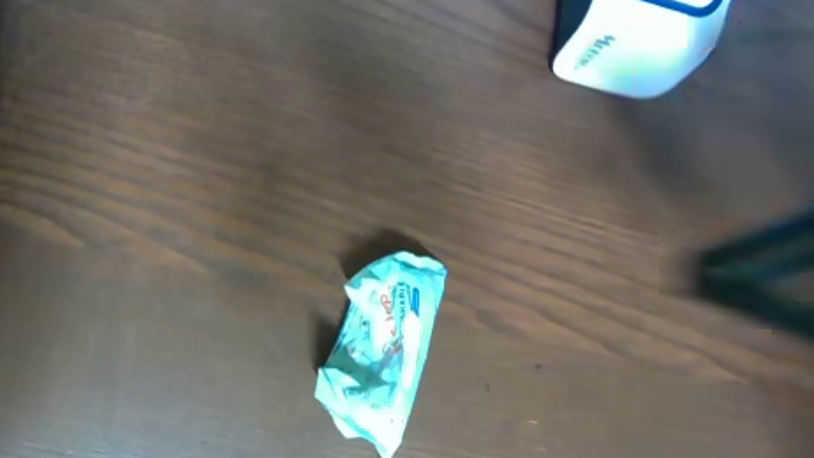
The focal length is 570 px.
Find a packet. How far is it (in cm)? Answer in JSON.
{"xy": [381, 349], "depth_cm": 32.5}
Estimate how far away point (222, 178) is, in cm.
35.4
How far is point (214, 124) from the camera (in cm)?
35.7
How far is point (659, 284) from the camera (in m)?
0.399
